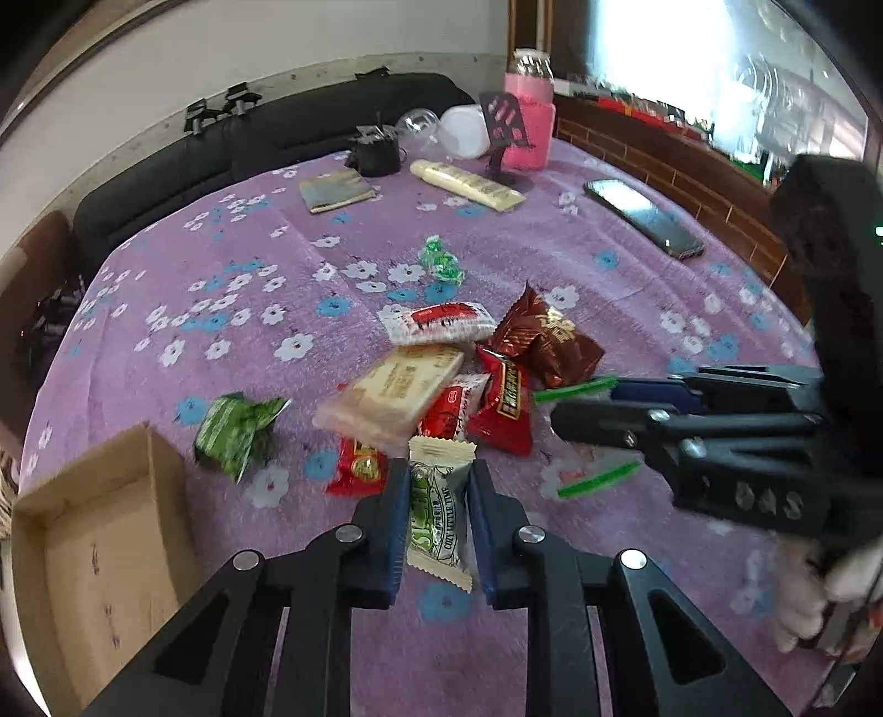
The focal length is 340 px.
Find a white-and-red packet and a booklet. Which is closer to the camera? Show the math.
White-and-red packet: at (435, 322), depth ≈ 19.3 cm
Booklet: at (336, 189), depth ≈ 35.8 cm
Comparison: 19.3 < 35.8
Closer: white-and-red packet
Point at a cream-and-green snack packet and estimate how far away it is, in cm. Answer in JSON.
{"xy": [438, 513], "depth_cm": 11.0}
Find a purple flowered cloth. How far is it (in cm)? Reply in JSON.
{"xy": [219, 286], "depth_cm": 25.8}
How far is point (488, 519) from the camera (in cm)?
8.6
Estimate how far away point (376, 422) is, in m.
0.145
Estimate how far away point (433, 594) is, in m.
0.126
